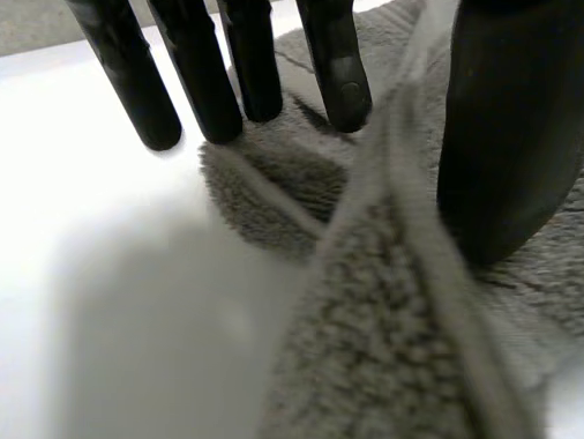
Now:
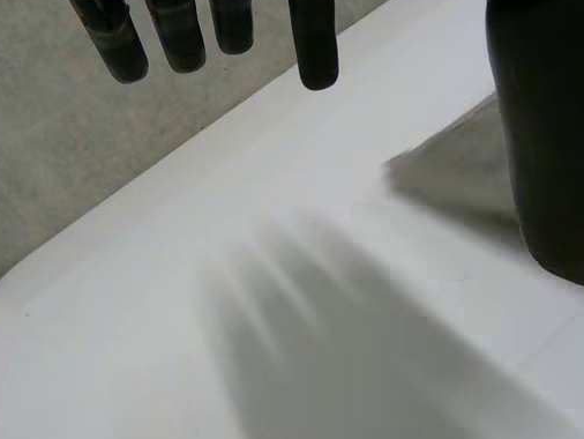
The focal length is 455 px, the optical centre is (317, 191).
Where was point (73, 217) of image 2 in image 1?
out of view
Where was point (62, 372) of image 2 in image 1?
out of view
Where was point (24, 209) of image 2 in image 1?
out of view
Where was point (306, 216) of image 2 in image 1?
out of view
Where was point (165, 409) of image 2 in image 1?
out of view
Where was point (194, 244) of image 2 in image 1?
out of view
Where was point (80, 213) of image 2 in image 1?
out of view
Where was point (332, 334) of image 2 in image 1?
out of view
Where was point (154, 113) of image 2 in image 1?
out of view
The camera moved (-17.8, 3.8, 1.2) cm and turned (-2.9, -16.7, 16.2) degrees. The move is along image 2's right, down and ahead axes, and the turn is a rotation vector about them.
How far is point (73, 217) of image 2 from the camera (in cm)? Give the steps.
In image 1: out of view, so can't triangulate
Depth ~ 59.1 cm
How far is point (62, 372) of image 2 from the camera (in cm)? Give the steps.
In image 1: out of view, so can't triangulate
Depth ~ 32.8 cm
